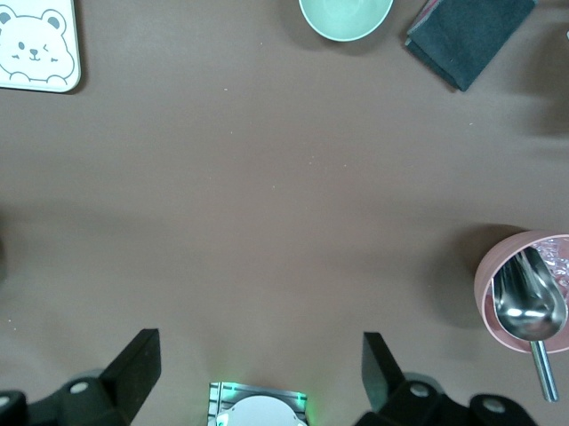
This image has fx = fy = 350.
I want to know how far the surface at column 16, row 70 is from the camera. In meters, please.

0.513

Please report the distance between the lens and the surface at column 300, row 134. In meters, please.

0.526

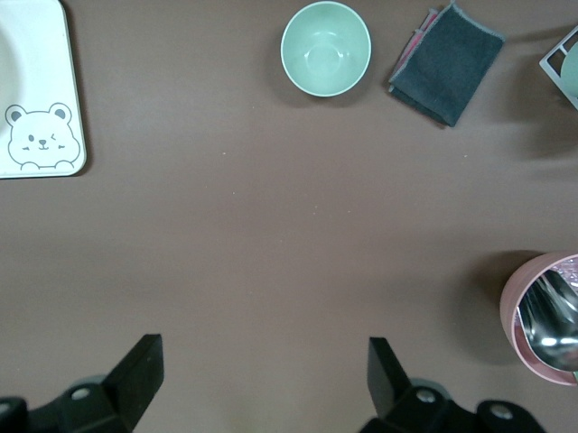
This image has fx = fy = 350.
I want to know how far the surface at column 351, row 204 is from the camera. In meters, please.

0.548

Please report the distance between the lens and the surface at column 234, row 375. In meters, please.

0.611

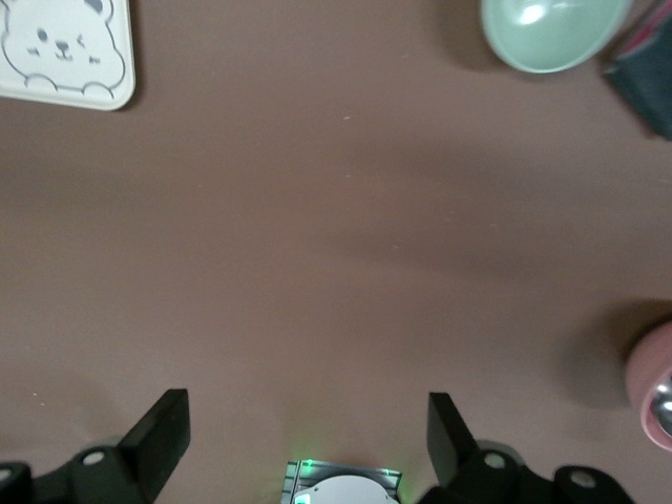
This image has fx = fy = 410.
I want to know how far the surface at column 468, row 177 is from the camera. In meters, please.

0.458

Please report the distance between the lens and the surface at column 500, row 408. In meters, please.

0.622

